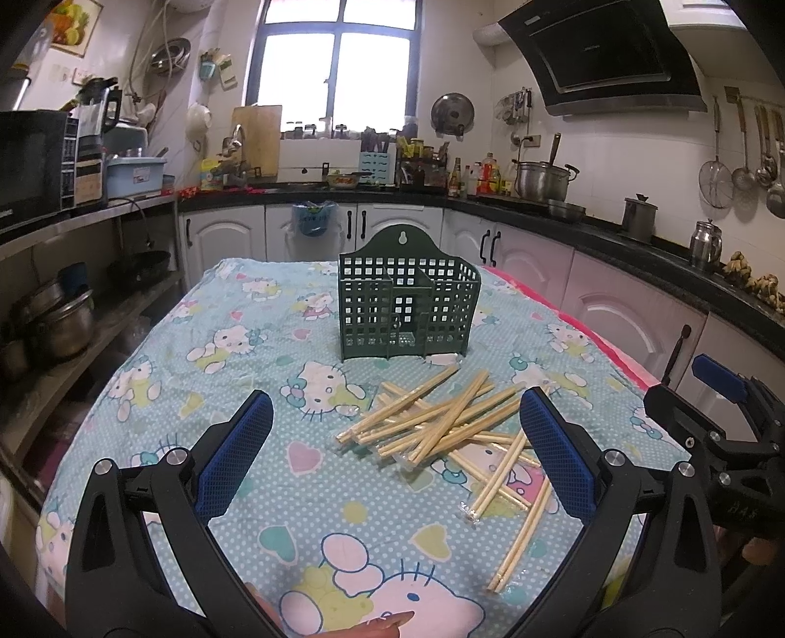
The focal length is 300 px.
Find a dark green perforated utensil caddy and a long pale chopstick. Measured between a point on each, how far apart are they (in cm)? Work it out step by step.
Dark green perforated utensil caddy: pixel (407, 298), depth ≈ 36.6 cm
Long pale chopstick: pixel (410, 397), depth ≈ 30.7 cm
Offset across the image ≈ 10.6 cm
Depth offset = 36.6 - 30.7 = 5.9 cm
Straight-line distance = √(offset across the image² + depth offset²) = √(10.6² + 5.9²) = 12.1 cm
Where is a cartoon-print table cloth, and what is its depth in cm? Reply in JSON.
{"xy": [342, 541], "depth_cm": 16.3}
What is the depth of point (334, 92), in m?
1.558
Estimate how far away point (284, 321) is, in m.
0.466
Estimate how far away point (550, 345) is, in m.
0.445
